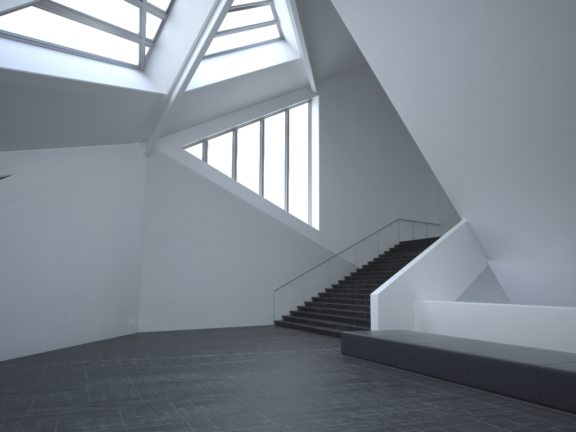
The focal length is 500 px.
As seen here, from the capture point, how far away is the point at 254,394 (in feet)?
22.3

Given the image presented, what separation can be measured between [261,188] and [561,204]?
419 inches

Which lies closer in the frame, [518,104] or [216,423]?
[216,423]

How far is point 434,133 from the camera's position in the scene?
14.1 meters

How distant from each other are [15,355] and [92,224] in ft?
12.8

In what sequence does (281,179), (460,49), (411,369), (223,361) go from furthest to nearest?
1. (281,179)
2. (460,49)
3. (223,361)
4. (411,369)

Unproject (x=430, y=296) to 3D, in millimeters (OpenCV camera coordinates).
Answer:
(4189, 2355, 14654)

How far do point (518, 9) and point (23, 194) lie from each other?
10150 mm

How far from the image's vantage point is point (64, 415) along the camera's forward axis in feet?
18.5

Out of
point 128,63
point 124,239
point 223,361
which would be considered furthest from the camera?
point 124,239

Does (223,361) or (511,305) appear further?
(511,305)

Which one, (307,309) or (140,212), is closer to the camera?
(140,212)

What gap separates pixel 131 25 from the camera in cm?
1247

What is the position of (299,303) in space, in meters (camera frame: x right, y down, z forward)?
(0.45, 3.43, 19.56)

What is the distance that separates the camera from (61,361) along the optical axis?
9.49 meters

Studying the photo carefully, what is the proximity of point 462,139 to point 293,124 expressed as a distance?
30.0 ft

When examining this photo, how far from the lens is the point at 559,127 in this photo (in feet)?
34.1

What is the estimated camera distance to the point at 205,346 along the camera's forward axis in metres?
12.1

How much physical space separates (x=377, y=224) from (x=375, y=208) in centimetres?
76

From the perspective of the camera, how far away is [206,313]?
16.9 m

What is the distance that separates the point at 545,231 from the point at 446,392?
886 cm

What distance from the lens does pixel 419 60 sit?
11964 millimetres

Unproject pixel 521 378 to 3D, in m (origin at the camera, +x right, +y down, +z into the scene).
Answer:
(2.79, 1.95, 5.96)
